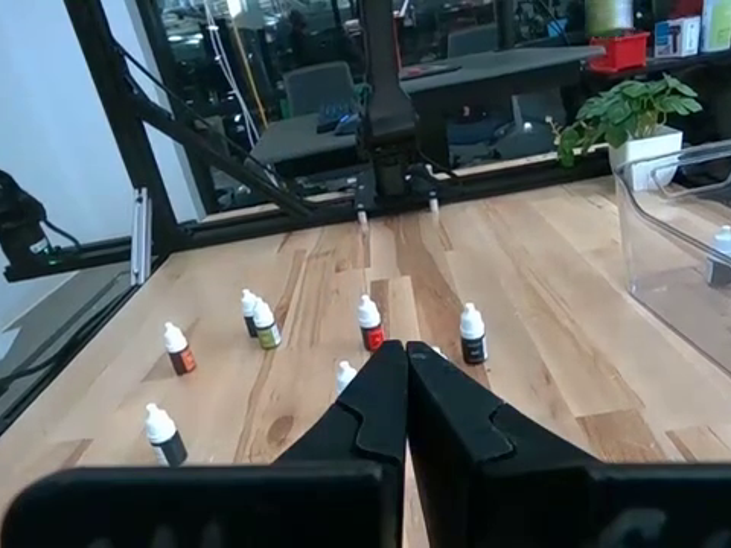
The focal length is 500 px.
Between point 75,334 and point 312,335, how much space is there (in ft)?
1.00

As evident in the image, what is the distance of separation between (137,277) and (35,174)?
8.111ft

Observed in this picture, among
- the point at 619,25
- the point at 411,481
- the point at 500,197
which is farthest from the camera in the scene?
the point at 619,25

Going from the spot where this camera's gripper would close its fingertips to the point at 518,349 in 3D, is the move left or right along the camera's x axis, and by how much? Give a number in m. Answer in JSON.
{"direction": "right", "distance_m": 0.110}

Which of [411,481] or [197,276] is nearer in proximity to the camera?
[411,481]

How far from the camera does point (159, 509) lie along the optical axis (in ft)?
0.12

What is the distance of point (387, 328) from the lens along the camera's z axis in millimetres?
457

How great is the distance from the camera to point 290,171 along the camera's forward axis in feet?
3.50

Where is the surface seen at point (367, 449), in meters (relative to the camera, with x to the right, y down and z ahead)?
(0.000, 0.022, 0.061)

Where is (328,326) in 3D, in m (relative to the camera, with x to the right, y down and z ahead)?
(-0.036, 0.051, 0.480)

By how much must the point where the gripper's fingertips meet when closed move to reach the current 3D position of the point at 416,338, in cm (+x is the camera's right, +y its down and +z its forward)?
(3.4, 3.7, 32.2)

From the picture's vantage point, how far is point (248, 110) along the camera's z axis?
3431 millimetres

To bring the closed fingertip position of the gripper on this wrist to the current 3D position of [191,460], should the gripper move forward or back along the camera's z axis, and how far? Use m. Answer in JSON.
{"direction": "forward", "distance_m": 0.234}

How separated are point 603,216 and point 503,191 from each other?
18.1cm

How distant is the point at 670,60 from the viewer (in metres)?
2.00

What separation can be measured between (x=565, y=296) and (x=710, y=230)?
0.20m

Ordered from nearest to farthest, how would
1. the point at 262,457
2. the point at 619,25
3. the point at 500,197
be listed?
1. the point at 262,457
2. the point at 500,197
3. the point at 619,25

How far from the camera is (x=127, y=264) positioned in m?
0.79

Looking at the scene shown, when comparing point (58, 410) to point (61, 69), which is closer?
point (58, 410)

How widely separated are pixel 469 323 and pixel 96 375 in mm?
361

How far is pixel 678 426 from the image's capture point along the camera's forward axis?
0.29 metres

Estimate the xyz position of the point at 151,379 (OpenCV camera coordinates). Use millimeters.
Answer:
(-195, 97, 450)

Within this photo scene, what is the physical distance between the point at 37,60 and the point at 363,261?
9.618 ft

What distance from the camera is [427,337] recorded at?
1.413 ft

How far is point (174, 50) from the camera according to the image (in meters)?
3.29

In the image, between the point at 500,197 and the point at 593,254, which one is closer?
the point at 593,254

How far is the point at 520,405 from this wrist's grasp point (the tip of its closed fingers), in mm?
253
